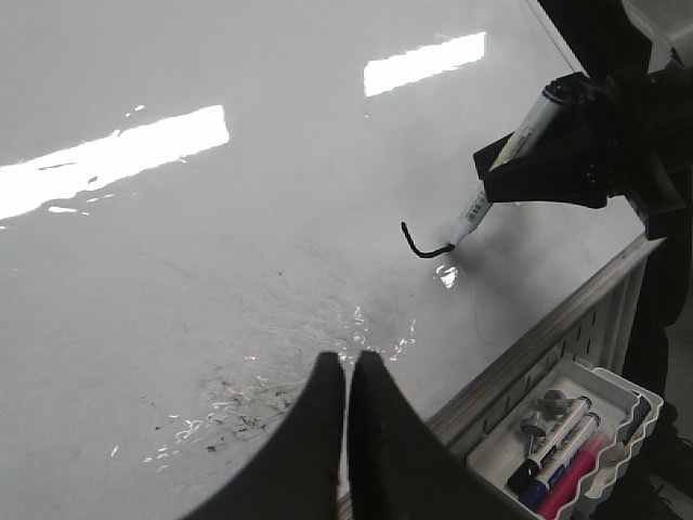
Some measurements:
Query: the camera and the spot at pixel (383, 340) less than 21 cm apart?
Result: no
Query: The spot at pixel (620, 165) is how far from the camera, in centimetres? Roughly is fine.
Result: It's about 31 cm away.
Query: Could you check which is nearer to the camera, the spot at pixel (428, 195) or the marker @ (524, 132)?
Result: The nearer one is the marker @ (524, 132).
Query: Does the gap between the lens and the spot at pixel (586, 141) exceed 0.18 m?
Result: yes
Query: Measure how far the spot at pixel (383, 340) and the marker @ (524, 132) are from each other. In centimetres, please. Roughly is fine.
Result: Around 16 cm, point to point.
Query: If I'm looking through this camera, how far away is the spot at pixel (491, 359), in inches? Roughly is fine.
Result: I'd estimate 15 in.
